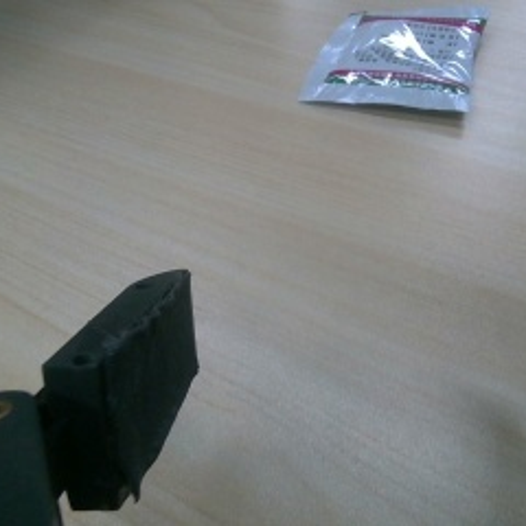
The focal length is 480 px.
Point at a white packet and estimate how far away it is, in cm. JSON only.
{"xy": [397, 55], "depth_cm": 20.0}
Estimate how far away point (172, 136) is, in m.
0.187
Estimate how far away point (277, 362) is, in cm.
12.6
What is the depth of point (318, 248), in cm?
14.9
